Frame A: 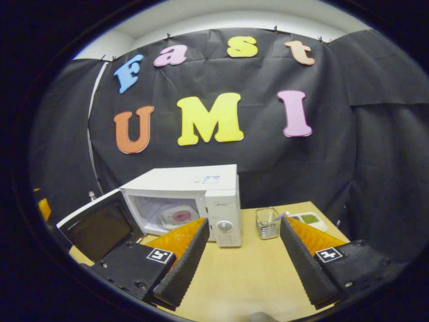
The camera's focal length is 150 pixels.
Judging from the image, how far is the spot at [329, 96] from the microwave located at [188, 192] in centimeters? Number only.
98.4
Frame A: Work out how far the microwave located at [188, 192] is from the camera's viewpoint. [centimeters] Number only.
39.5
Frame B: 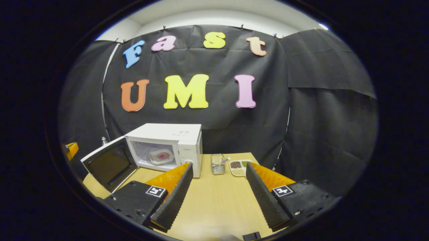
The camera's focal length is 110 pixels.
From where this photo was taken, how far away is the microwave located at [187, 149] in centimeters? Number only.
43.8
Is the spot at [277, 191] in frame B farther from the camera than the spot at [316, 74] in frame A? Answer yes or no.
no
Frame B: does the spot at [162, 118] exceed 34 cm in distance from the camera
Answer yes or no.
yes
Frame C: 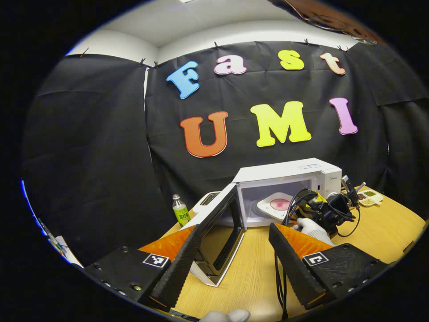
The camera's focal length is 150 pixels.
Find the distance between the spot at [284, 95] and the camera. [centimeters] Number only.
71.2
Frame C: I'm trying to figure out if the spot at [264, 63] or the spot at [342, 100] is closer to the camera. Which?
spot at [342, 100]
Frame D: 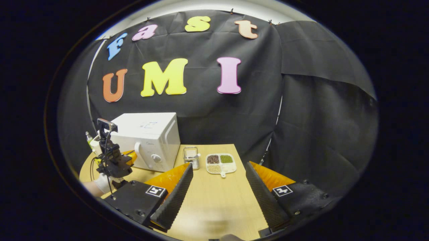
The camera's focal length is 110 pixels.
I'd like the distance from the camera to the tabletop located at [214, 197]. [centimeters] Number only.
34.7
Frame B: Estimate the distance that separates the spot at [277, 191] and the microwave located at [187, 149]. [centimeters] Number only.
41.8
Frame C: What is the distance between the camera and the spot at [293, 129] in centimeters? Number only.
71.1
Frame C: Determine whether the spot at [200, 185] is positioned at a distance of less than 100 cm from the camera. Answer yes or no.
yes
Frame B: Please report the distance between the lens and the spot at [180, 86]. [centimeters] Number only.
78.0
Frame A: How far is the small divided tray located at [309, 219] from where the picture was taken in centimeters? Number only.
44.8
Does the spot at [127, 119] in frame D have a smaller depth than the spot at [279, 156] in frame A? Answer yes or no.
yes
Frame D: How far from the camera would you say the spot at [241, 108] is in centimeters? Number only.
79.0
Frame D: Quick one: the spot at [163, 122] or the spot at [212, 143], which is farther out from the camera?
spot at [212, 143]
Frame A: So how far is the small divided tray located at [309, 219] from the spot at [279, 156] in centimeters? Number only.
40.7
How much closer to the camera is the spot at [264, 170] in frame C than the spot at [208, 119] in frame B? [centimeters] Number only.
30.6
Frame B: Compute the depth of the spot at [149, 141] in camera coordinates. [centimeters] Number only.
45.2
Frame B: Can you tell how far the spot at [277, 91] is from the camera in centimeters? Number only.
82.6
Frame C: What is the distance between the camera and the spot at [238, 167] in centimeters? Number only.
81.1
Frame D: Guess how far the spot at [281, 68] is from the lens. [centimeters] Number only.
67.8
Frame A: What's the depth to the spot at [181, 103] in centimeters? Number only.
74.7
